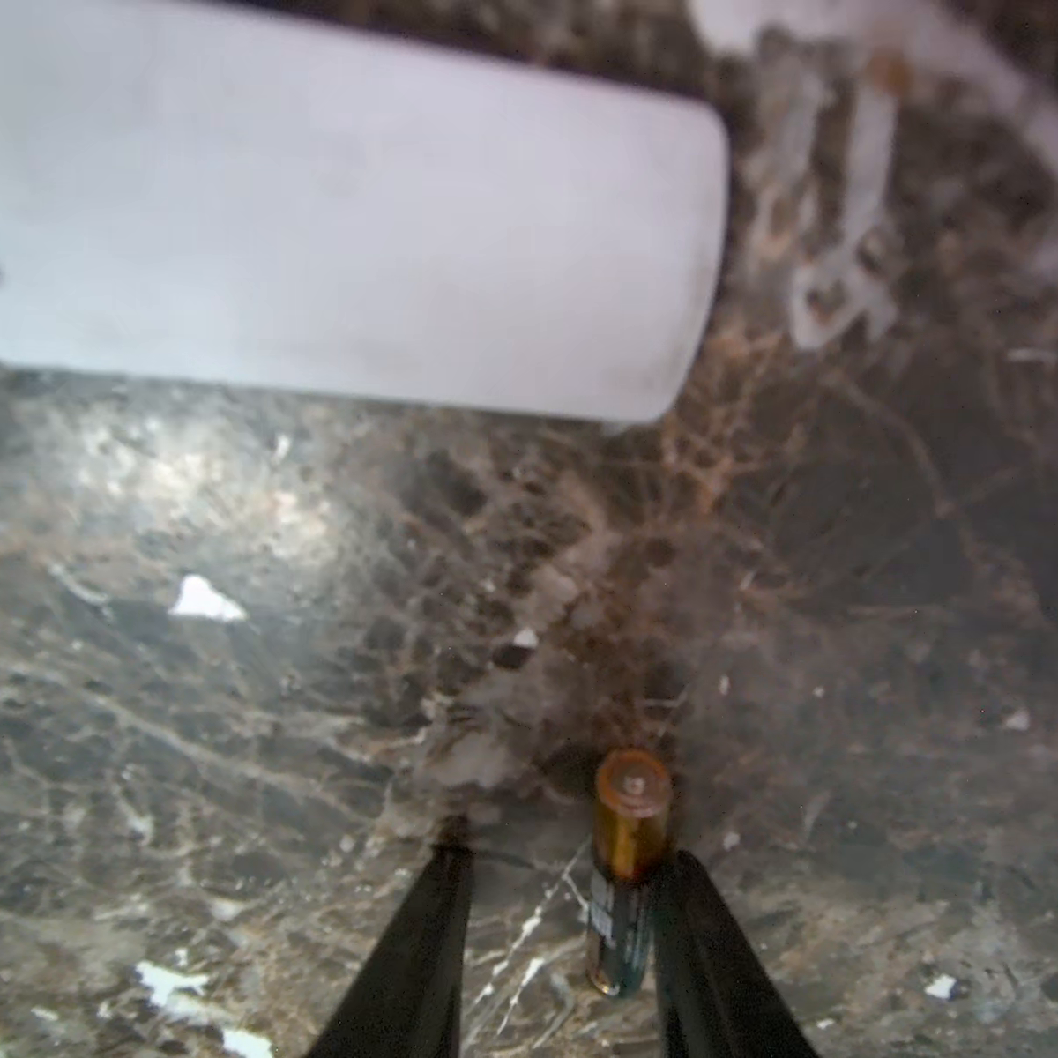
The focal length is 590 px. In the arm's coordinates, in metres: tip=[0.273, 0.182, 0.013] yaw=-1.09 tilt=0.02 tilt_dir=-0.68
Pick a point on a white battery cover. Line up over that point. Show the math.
White battery cover: at (321, 201)
Spot straight below the gripper: (549, 873)
Gap right in the picture ≈ -0.018 m
Gap up in the picture ≈ 0.089 m
Picture right, in the arm's axes = (cos(yaw), sin(yaw)) = (cos(-1.09), sin(-1.09)) = (0.462, -0.887)
Picture up, in the arm's axes = (-sin(yaw), cos(yaw)) = (0.887, 0.462)
Move = gap right × picture right + gap up × picture up = -0.018 × (0.462, -0.887) + 0.089 × (0.887, 0.462) = (0.071, 0.057) m
Goal = tip + move = (0.273, 0.182) + (0.071, 0.057) = (0.344, 0.239) m
Length of the move = √(0.071² + 0.057²) = 0.091 m
Lined up before the move (within 0.02 m)? 0.091 ≥ 0.02, so no
